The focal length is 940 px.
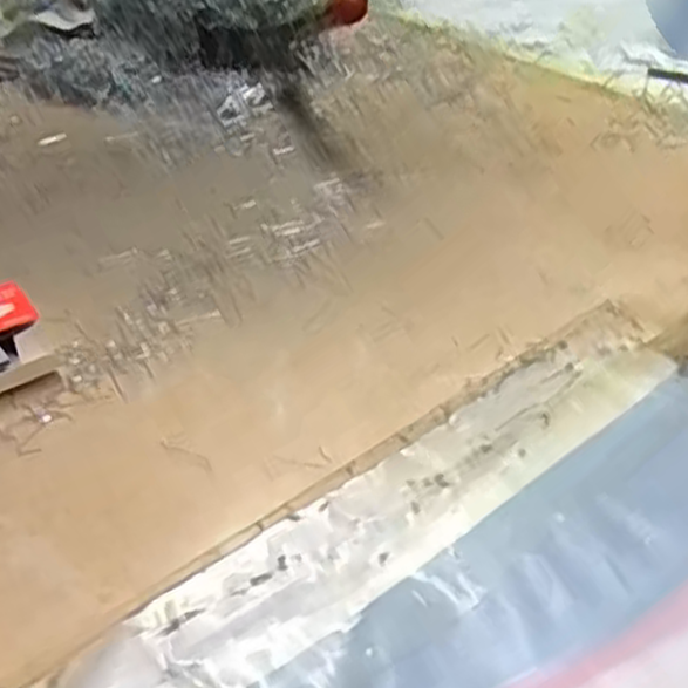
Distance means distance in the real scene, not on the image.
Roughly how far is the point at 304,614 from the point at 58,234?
443 millimetres

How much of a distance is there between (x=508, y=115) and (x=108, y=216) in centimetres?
35.1

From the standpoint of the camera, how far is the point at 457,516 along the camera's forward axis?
467mm

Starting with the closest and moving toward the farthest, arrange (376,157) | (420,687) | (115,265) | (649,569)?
(420,687), (649,569), (115,265), (376,157)

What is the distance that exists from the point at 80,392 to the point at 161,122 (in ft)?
1.172

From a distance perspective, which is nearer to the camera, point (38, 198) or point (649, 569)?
point (649, 569)

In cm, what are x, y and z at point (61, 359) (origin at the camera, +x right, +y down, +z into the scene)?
(-17.4, 0.9, 56.9)

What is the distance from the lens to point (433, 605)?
42.9 centimetres

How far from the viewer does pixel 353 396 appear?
528mm

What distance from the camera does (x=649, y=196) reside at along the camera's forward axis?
70.5 cm

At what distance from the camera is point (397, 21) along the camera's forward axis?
1.019m

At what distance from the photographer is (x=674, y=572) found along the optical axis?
17.21 inches

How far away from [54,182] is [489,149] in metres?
0.364

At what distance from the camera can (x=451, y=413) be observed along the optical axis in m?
0.519

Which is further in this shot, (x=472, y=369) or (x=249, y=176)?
(x=249, y=176)

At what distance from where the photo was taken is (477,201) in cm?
72.7

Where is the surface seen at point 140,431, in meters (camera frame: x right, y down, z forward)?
(-0.115, 0.050, 0.524)

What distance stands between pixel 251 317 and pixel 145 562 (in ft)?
0.659

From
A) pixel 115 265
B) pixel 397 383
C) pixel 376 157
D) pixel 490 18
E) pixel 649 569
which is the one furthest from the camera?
pixel 490 18

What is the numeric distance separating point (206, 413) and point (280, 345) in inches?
3.02

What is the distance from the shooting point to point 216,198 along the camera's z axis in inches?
28.52

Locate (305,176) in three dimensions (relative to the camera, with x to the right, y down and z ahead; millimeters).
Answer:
(-30, -130, 729)

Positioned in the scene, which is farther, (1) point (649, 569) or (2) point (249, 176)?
(2) point (249, 176)
